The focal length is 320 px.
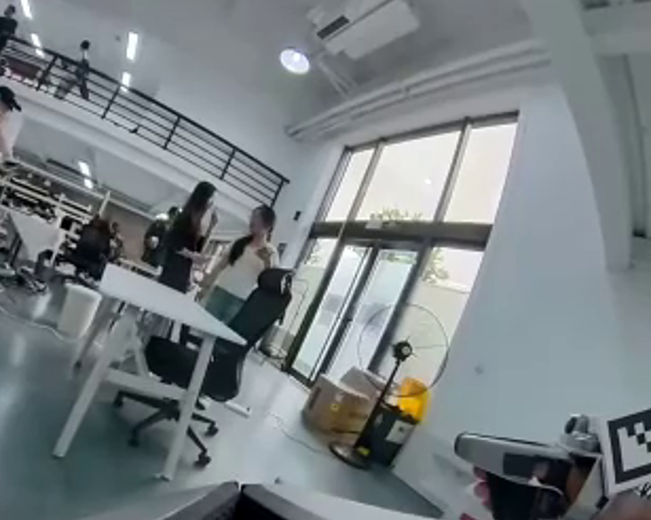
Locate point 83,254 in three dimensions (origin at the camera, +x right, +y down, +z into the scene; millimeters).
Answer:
(-3420, -221, 3764)

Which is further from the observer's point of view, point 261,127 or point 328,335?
point 261,127

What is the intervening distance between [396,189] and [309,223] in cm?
167.7

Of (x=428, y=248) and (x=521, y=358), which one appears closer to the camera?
(x=521, y=358)

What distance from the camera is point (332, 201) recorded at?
6118 millimetres

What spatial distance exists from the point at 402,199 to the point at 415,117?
1.44 meters

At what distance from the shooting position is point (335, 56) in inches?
215.44

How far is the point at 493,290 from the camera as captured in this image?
307.8cm

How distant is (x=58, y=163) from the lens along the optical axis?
4.56 meters

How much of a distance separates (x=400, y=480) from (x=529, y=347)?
1594 mm

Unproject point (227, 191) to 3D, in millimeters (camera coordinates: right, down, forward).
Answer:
(-1843, -1386, 6054)

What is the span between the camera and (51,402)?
1.07 meters

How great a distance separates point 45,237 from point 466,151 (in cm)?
559.7

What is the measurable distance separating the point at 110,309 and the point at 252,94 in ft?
18.71

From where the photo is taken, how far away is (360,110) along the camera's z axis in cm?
560.4

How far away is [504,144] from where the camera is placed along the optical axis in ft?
13.56

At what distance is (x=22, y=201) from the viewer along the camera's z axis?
146.60 inches

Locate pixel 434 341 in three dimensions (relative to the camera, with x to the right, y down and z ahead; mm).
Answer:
(1231, 859, 3536)

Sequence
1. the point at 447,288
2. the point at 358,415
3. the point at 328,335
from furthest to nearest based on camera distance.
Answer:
the point at 328,335 → the point at 447,288 → the point at 358,415

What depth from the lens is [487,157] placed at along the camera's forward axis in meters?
4.24

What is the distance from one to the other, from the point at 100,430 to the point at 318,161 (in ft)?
20.17

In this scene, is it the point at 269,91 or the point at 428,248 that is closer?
the point at 428,248

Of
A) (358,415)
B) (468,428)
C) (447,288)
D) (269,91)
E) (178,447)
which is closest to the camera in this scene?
(178,447)
